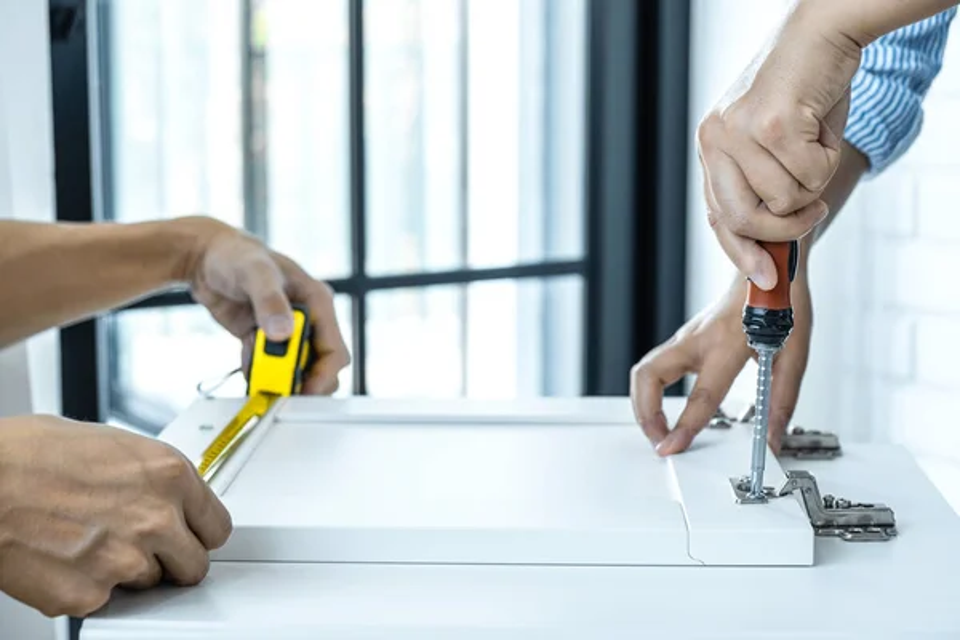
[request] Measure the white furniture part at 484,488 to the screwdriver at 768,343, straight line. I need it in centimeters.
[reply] 22 centimeters
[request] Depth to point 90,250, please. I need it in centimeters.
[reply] 187 centimeters
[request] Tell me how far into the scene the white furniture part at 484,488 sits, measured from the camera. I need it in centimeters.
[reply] 145 centimeters
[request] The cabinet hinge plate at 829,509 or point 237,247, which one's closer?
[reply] The cabinet hinge plate at 829,509
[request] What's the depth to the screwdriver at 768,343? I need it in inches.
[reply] 55 inches
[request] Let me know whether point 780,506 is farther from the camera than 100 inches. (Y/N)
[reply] N
